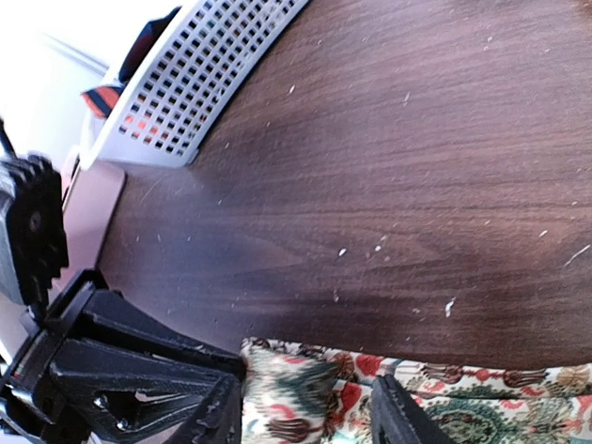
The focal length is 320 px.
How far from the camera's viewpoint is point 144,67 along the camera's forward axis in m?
0.21

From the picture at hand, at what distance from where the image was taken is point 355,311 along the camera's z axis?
15.9 centimetres

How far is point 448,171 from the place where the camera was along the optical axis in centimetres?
14.9

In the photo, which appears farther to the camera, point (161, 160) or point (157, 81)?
point (161, 160)

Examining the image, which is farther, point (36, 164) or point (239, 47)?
point (239, 47)

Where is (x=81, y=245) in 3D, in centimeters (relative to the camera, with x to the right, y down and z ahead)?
(-32.5, 3.5, 40.7)

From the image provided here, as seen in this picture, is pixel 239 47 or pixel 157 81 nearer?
pixel 157 81

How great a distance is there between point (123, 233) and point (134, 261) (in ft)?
0.25

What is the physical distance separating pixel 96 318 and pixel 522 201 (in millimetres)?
202

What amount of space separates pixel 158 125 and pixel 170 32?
0.278 feet

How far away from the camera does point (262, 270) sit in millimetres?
209

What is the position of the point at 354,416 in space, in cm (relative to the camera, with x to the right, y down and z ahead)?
(2.8, 9.5, 13.5)

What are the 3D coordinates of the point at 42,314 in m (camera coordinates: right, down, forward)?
(-0.122, 0.045, 0.116)

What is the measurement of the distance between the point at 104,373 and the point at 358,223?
0.476ft

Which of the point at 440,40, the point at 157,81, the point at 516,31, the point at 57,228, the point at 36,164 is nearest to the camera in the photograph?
the point at 36,164

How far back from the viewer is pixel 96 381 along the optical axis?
10.2cm

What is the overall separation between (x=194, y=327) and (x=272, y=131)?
0.553 feet

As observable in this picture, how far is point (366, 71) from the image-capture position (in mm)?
205

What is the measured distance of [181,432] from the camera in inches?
2.38

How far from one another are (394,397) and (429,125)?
0.469 feet

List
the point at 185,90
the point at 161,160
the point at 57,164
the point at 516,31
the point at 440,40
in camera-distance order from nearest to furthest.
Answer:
the point at 516,31
the point at 440,40
the point at 185,90
the point at 161,160
the point at 57,164

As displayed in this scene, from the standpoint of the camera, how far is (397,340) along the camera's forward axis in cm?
14.0

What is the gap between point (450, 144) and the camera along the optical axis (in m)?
0.15
